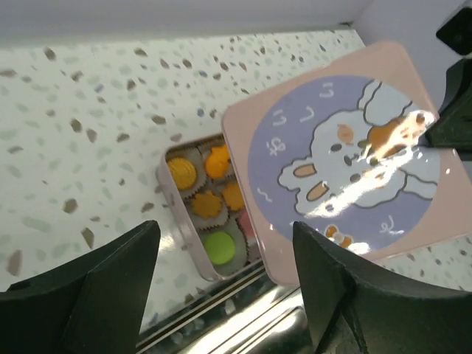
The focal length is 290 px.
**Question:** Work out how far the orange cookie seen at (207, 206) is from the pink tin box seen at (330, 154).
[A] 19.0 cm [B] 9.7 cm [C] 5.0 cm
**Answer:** [A] 19.0 cm

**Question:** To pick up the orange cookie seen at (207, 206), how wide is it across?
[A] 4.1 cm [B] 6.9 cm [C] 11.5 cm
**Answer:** [A] 4.1 cm

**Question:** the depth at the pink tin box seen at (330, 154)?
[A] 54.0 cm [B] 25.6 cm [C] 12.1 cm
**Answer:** [B] 25.6 cm

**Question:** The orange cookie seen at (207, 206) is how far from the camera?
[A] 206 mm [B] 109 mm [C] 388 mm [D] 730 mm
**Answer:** [C] 388 mm

